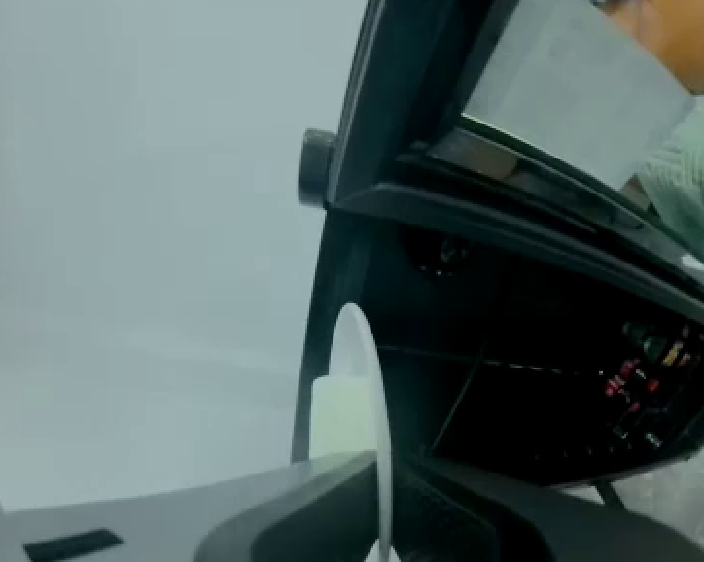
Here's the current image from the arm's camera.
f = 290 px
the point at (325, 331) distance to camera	20.0 centimeters
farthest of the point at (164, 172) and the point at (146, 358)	the point at (146, 358)
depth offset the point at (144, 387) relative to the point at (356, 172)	70.8 centimeters
